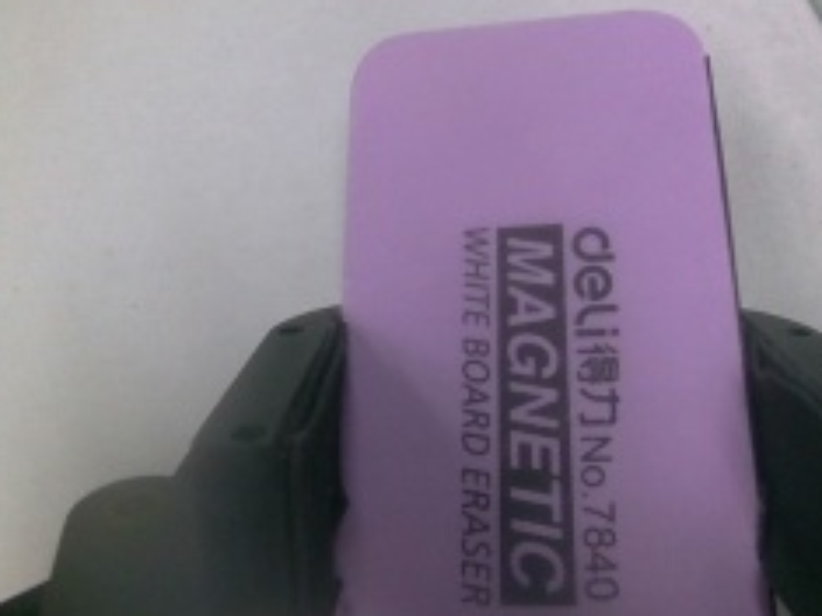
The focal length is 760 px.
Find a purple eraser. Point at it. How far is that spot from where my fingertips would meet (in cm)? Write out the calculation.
Where the fingertips would meet: at (527, 362), depth ≈ 11.2 cm
Purple eraser: at (554, 610), depth ≈ 7.3 cm
Forward = object depth - fingertip depth = 7.3 - 11.2 = -3.9 cm
Right of the fingertips ≈ 0.0 cm
Down from the fingertips ≈ 2.2 cm
Straight-line distance = √(forward² + right² + down²) = √((-3.9)² + 0.0² + 2.2²) = 4.5 cm
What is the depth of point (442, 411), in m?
0.081
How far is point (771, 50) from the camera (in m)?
0.134
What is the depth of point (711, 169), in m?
0.085
